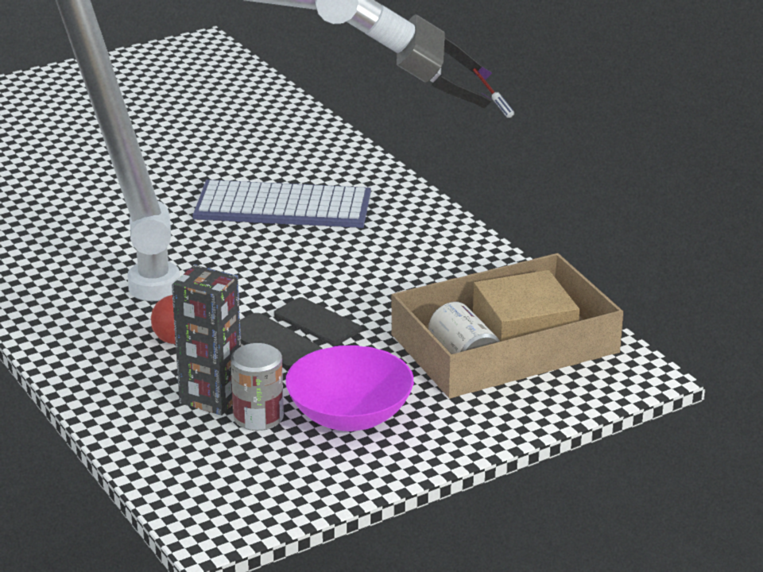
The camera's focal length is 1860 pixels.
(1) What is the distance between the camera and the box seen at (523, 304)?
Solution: 288cm.
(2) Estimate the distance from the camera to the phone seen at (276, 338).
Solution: 292cm.
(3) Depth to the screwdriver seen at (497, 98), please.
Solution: 295cm.
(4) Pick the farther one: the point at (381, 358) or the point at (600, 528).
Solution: The point at (600, 528).
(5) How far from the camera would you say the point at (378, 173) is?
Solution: 343cm.
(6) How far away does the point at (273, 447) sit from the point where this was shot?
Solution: 269cm.
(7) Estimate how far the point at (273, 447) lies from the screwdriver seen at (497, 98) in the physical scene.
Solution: 69cm.
